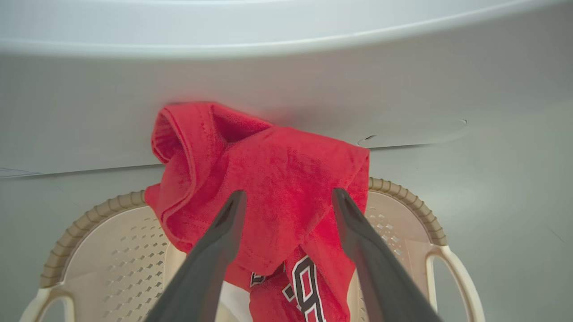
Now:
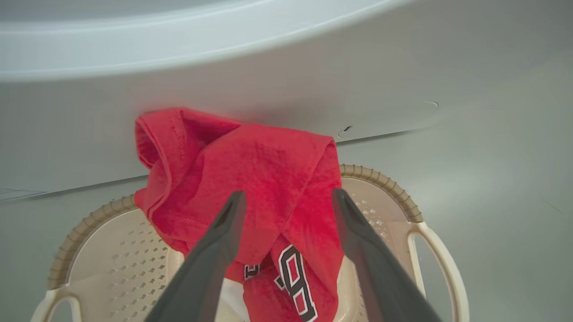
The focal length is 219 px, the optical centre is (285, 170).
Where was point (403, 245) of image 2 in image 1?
[420, 266]
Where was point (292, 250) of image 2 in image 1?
[306, 262]
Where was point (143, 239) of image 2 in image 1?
[145, 234]
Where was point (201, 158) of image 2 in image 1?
[225, 159]
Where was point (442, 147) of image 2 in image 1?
[452, 163]
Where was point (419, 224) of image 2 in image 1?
[442, 247]
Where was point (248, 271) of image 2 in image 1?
[254, 277]
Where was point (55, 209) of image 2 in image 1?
[49, 191]
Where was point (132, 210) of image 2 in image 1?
[140, 207]
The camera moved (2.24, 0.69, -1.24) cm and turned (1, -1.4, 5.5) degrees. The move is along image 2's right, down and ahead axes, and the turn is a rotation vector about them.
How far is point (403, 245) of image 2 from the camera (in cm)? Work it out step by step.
In image 1: (420, 266)
Lens distortion: small
Corrected for the turn = (420, 266) rotated by (-1, 1.4, -5.5) degrees = (438, 258)
Parallax in x = 438 - 403 = 35 px
Pixels from centre = 438 - 285 = 153 px
Depth = (focal length * move right - pixels from centre * move ahead) / parallax = (219 * 2.24 - 153 * (-1.24)) / 35 = (490.56 - (-189.72)) / 35 = 680.28 / 35 = 19.4 cm
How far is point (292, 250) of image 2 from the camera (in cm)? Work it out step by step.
In image 1: (306, 262)
Lens distortion: small
Corrected for the turn = (306, 262) rotated by (-1, 1.4, -5.5) degrees = (321, 264)
Parallax in x = 321 - 292 = 29 px
Pixels from centre = 321 - 285 = 36 px
Depth = (focal length * move right - pixels from centre * move ahead) / parallax = (219 * 2.24 - 36 * (-1.24)) / 29 = (490.56 - (-44.64)) / 29 = 535.2 / 29 = 18.5 cm
